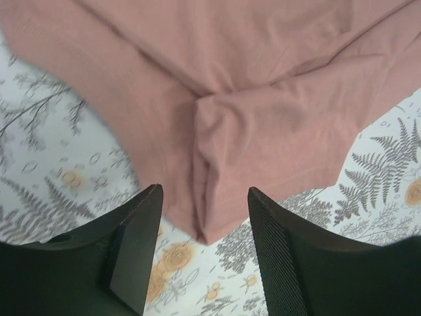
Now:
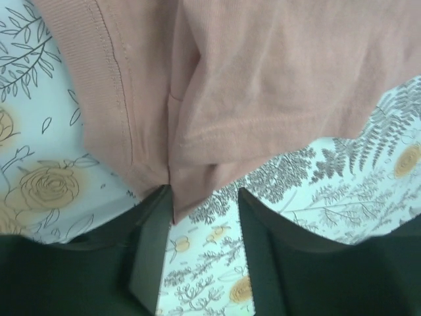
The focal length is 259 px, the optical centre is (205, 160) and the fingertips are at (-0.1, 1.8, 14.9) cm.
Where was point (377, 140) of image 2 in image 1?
[381, 185]
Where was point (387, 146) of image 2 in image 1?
[392, 186]
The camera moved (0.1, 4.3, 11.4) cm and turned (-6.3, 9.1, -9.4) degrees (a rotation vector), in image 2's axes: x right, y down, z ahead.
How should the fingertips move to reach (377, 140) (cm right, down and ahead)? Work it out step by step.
Match in image 1: (381, 185)
Lens distortion: small
Corrected for the turn = (381, 185) rotated by (6.3, -9.1, 9.4) degrees = (322, 178)
Shift in x = 322 − 377 = -55 px
Pixels from centre = 322 − 205 = 117 px
Depth = (focal length × move right − pixels from centre × move ahead) ÷ shift = (259 × 0.1 − 117 × 11.4) ÷ (-55) = (25.9 − 1333.8) ÷ (-55) = -1307.9 ÷ (-55) = 23.8 cm
Right of the camera ≈ 16.1 cm
Down from the camera ≈ -1.8 cm
From the fingertips = (right, down, depth) − fingertips = (16.1, -1.8, 23.8) − (-0.1, 1.8, 14.9) = (16.2, -3.6, 8.9) cm
Between the fingers? no
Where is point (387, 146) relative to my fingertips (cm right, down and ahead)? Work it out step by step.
Match in image 1: (392, 186)
Lens distortion: small
Corrected for the turn = (392, 186) rotated by (6.3, -9.1, 9.4) degrees = (330, 180)
Shift in x = 330 − 387 = -57 px
Pixels from centre = 330 − 205 = 125 px
Depth = (focal length × move right − pixels from centre × move ahead) ÷ shift = (259 × 0.1 − 125 × 11.4) ÷ (-57) = (25.9 − 1425) ÷ (-57) = -1399.1 ÷ (-57) = 24.5 cm
Right of the camera ≈ 17.6 cm
Down from the camera ≈ -1.3 cm
From the fingertips = (right, down, depth) − fingertips = (17.6, -1.3, 24.5) − (-0.1, 1.8, 14.9) = (17.7, -3.1, 9.6) cm
Between the fingers? no
